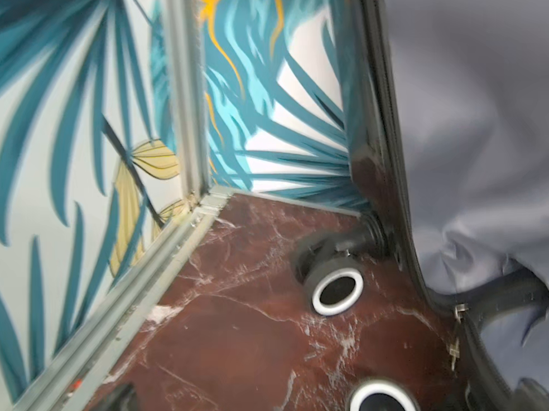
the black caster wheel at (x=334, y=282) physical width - 2.0in
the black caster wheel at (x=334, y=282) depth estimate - 12.1in
